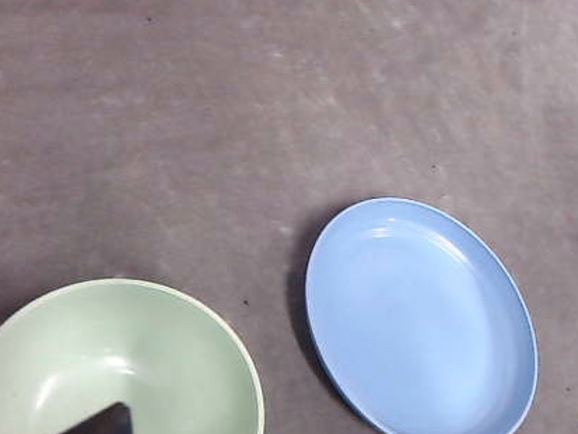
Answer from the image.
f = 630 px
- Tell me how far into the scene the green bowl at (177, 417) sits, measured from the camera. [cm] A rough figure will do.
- 36 centimeters
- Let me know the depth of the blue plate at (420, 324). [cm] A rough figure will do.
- 47 centimeters
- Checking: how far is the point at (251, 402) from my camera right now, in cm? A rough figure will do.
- 35 centimeters
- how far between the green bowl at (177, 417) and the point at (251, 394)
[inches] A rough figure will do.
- 2 inches
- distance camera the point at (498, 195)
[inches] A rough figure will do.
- 23 inches
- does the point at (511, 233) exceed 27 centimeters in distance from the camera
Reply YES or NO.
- YES
